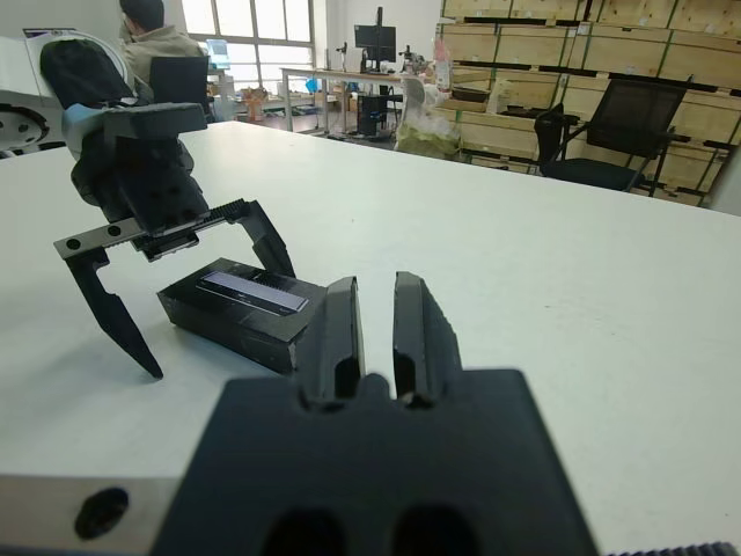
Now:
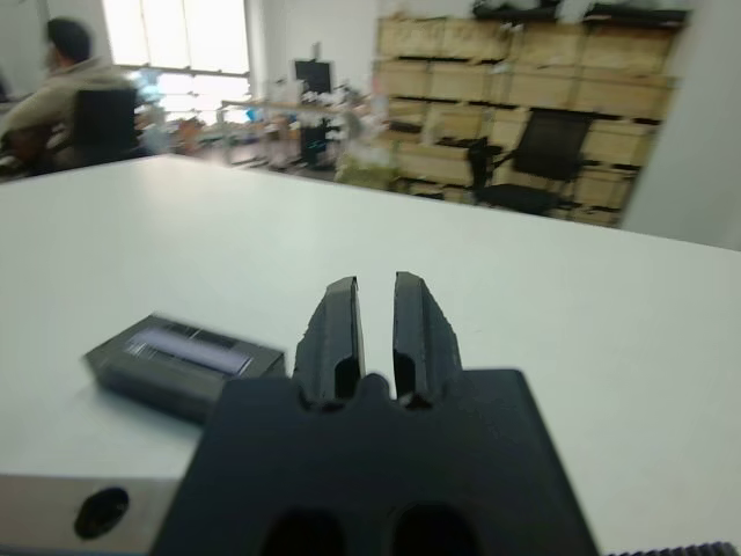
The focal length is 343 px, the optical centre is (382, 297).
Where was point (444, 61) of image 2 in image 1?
[515, 23]
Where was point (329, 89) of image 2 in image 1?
[392, 56]
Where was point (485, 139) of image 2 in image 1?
[559, 109]
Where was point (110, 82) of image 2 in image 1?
[183, 51]
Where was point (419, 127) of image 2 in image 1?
[485, 96]
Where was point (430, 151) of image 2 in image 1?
[495, 121]
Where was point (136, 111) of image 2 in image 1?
[208, 79]
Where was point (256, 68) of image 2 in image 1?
[317, 36]
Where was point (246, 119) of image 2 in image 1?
[308, 88]
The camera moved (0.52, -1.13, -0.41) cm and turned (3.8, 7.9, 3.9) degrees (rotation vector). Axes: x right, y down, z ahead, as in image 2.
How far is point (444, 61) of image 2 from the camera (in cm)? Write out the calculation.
Match in image 1: (515, 23)
Lens distortion: small
Without the rotation = (515, 23) rotated by (-3.8, -7.9, -3.9) degrees = (442, 62)
Parallax in x = 442 - 444 = -2 px, too small to triangulate
Depth ≈ 255.3 cm
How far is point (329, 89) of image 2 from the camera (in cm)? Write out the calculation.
Match in image 1: (392, 56)
Lens distortion: small
Without the rotation = (392, 56) rotated by (-3.8, -7.9, -3.9) degrees = (330, 88)
Parallax in x = 330 - 329 = 1 px, too small to triangulate
Depth ≈ 356.9 cm
